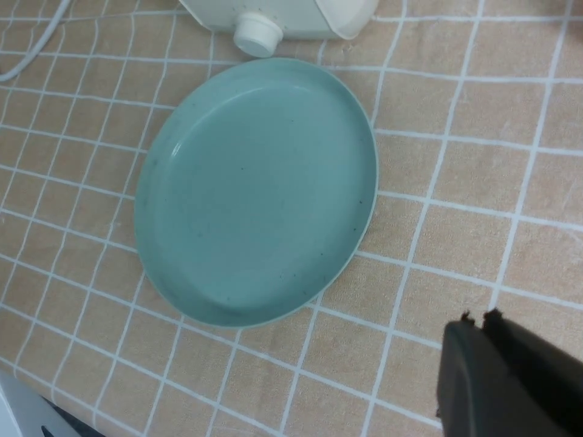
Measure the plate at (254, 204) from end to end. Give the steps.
Real size ≈ 18.8 cm
Opposite edges: (176, 308), (336, 78)
Apparent size = √((336 − 176)² + (308 − 78)²) = 280 px
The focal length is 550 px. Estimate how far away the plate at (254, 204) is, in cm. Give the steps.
Depth = focal length × real size / apparent size = 550 × 18.8 / 280 = 36.9 cm
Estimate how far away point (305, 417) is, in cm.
33.1
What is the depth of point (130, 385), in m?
0.402
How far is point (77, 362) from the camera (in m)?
0.432
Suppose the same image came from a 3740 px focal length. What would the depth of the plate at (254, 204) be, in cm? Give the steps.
Depth = focal length × real size / apparent size = 3740 × 18.8 / 280 = 251.1 cm
